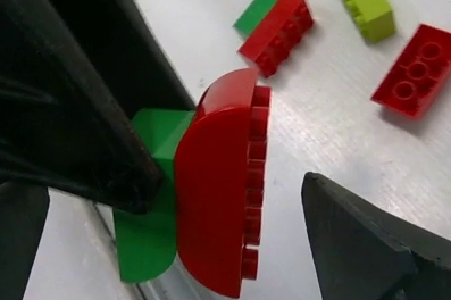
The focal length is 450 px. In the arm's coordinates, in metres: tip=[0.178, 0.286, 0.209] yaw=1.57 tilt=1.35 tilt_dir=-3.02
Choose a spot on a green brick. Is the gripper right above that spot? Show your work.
Green brick: pixel (265, 0)
Where the gripper would land: (173, 182)
Offset right in the picture ≈ -0.007 m (as if seen from straight overhead; perspective puts the point's pixel right of the landing spot)
Offset up in the picture ≈ 0.198 m
Picture right, in the arm's axes = (cos(yaw), sin(yaw)) = (cos(1.57), sin(1.57)) = (0.001, 1.000)
Picture up, in the arm's axes = (-sin(yaw), cos(yaw)) = (-1.000, 0.001)
Move = offset right × picture right + offset up × picture up = -0.007 × (0.001, 1.000) + 0.198 × (-1.000, 0.001) = (-0.198, -0.007) m
Target = tip + move = (0.178, 0.286) + (-0.198, -0.007) = (-0.020, 0.279) m
Length of the move = √((-0.198)² + (-0.007)²) = 0.198 m
Lined up (within 0.02 m)? 0.198 ≥ 0.02, so no
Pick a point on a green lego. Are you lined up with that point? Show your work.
Green lego: pixel (366, 2)
Where the gripper would land: (173, 182)
Offset right in the picture ≈ 0.065 m
Offset up in the picture ≈ 0.169 m
Picture right, in the arm's axes = (cos(yaw), sin(yaw)) = (cos(1.57), sin(1.57)) = (0.001, 1.000)
Picture up, in the arm's axes = (-sin(yaw), cos(yaw)) = (-1.000, 0.001)
Move = offset right × picture right + offset up × picture up = 0.065 × (0.001, 1.000) + 0.169 × (-1.000, 0.001) = (-0.169, 0.065) m
Target = tip + move = (0.178, 0.286) + (-0.169, 0.065) = (0.009, 0.351) m
Length of the move = √((-0.169)² + 0.065²) = 0.181 m
Lined up (within 0.02 m)? 0.181 ≥ 0.02, so no
